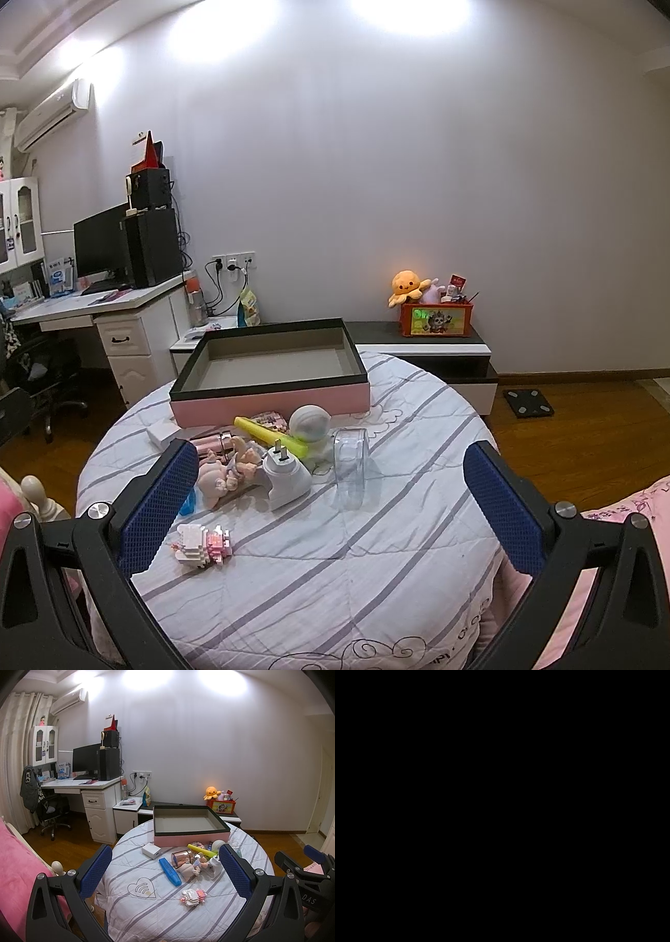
The camera sees the open pink-sided rectangular box at [189, 825] at a depth of 56 cm.
The distance between the lens and the blue highlighter pen at [169, 871] is 31 cm.
Measured from the camera, the spot at [222, 775] is 150 cm away.
